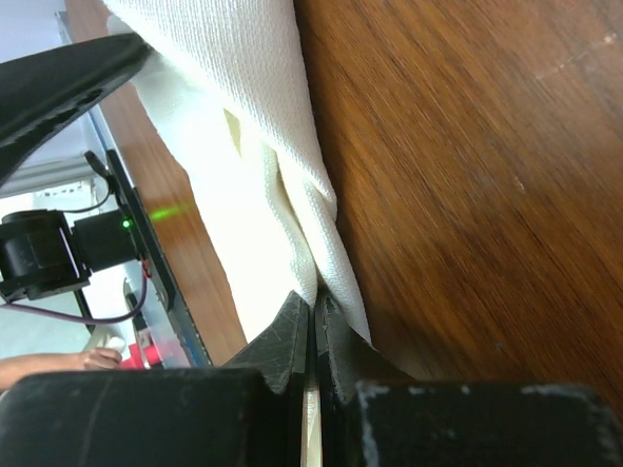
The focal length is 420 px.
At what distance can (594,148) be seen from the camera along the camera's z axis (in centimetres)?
6.2

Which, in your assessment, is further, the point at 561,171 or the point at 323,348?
the point at 323,348

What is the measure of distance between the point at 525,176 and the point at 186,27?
8.6 centimetres

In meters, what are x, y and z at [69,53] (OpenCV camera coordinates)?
(-0.071, -0.053, 0.122)

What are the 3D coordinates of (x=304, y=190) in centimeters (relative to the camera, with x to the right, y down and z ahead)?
(-0.2, -1.2, 11.9)

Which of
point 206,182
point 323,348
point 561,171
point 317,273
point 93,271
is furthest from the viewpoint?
point 93,271

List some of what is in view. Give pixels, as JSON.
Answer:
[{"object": "thin smooth pale-gold strip", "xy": [310, 442]}]

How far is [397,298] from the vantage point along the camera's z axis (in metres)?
0.116

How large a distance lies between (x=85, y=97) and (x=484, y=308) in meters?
0.117

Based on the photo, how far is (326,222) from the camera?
0.395 feet

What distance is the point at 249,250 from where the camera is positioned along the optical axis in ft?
0.543

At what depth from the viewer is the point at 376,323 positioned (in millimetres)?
130

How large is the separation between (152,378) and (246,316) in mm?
156

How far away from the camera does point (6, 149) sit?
111 millimetres

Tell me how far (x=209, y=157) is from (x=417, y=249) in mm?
89

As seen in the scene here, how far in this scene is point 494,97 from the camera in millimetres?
73

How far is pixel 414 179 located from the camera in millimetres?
96

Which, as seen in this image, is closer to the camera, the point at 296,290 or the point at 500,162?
the point at 500,162
